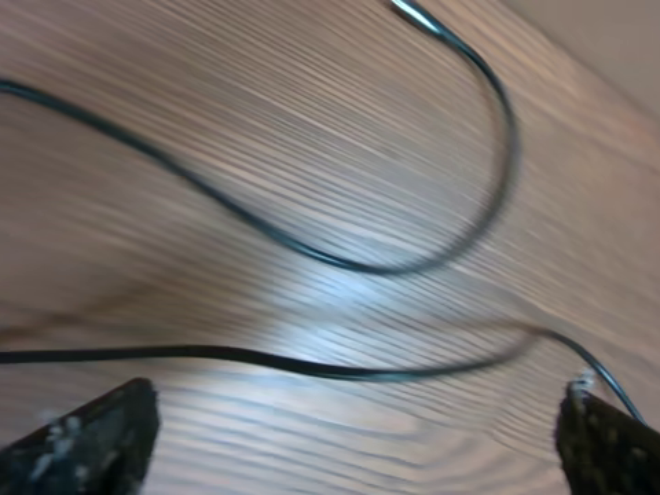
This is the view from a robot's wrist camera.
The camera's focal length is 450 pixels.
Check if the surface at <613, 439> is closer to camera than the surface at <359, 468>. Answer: yes
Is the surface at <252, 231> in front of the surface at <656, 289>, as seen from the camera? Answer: yes
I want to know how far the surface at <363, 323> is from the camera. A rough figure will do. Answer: around 244 millimetres
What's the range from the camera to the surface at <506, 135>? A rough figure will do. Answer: around 271 millimetres
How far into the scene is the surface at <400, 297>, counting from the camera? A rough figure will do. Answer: around 250 millimetres
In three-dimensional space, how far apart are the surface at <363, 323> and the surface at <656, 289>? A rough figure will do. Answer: around 228 millimetres
